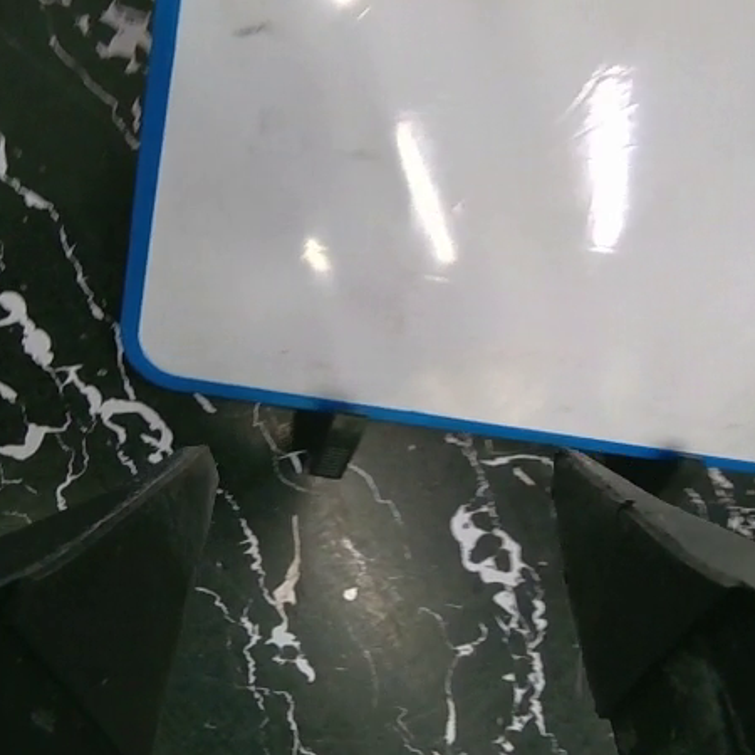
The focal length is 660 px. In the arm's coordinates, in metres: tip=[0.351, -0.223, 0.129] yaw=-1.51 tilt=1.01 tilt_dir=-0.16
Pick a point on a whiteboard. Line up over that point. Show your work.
Whiteboard: at (579, 208)
Going straight down, the gripper lands at: (283, 455)
Offset right in the picture ≈ 0.079 m
Offset up in the picture ≈ 0.082 m
Picture right, in the arm's axes = (cos(yaw), sin(yaw)) = (cos(-1.51), sin(-1.51)) = (0.061, -0.998)
Picture up, in the arm's axes = (-sin(yaw), cos(yaw)) = (0.998, 0.061)
Move = offset right × picture right + offset up × picture up = 0.079 × (0.061, -0.998) + 0.082 × (0.998, 0.061) = (0.087, -0.074) m
New position = tip + move = (0.351, -0.223) + (0.087, -0.074) = (0.438, -0.297) m
Distance to move = √(0.087² + (-0.074)²) = 0.114 m
Lined up before the move (within 0.02 m)? 0.114 ≥ 0.02, so no
